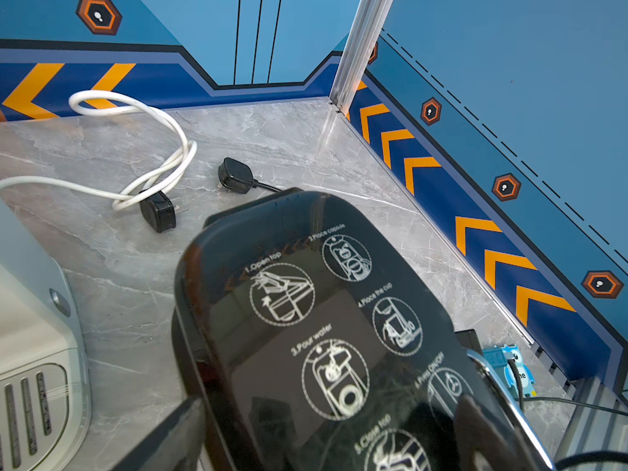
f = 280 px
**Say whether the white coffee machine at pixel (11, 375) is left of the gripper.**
yes

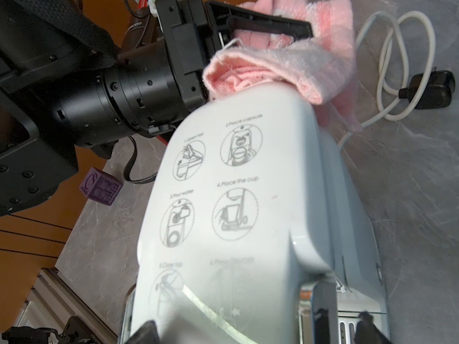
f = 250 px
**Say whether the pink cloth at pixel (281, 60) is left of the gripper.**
no

